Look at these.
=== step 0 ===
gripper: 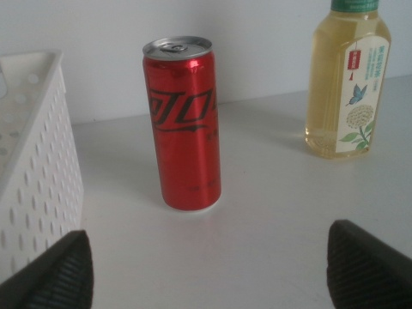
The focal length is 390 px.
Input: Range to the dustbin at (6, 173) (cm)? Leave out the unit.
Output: 16.9
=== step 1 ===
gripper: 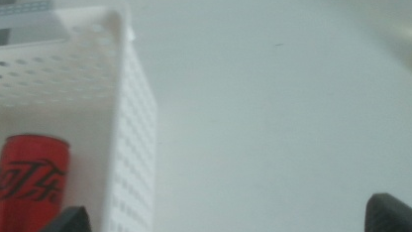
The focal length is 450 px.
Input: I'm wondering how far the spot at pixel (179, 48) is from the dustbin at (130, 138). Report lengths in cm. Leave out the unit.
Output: 17.5
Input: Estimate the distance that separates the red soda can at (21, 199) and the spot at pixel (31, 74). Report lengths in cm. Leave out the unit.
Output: 10.7
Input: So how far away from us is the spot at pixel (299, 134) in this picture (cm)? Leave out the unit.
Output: 40.2
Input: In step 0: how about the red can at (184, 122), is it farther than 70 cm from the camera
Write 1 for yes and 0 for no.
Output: 0
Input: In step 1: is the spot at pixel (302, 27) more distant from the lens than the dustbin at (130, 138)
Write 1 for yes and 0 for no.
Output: 1
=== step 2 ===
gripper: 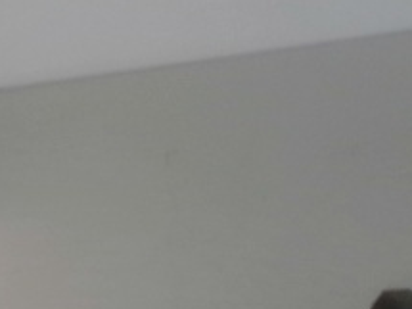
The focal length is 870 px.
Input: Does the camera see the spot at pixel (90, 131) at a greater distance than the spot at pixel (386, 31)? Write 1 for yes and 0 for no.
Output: 0
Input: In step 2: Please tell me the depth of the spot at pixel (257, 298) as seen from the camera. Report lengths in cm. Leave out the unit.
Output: 45.6
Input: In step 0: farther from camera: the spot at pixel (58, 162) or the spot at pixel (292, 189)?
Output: spot at pixel (292, 189)
